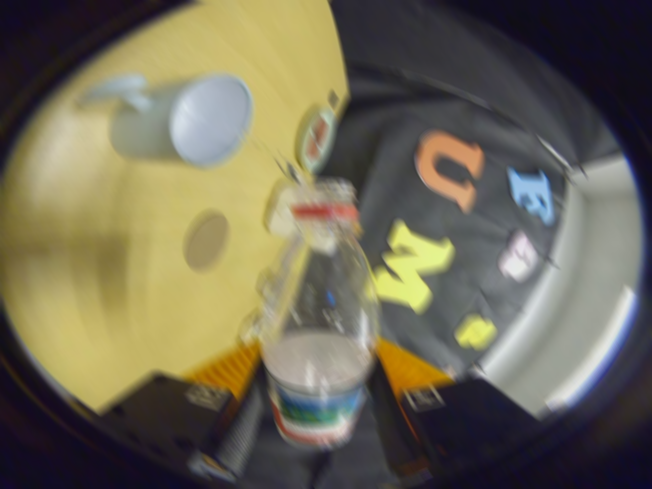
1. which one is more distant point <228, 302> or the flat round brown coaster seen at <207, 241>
point <228, 302>
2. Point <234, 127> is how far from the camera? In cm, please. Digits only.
14.0
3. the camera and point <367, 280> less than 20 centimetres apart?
Yes.
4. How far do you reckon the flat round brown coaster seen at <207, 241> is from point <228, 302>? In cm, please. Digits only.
26.0
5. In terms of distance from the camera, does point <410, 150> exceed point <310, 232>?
Yes.
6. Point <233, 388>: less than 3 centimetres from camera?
No.
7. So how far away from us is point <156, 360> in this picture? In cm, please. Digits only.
28.3
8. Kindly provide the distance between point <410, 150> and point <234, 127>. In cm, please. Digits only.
79.5
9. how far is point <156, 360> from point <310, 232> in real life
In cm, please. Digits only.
45.9
